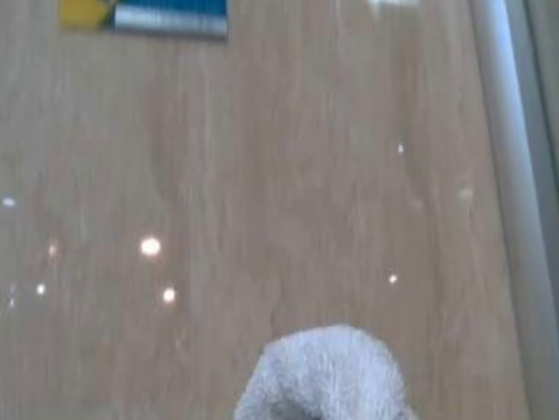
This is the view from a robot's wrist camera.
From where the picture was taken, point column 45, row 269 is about 13.0 inches away.
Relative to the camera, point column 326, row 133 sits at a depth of 15.3 inches.
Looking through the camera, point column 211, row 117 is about 14.8 inches away.
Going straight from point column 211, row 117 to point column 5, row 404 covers 7.8 inches.
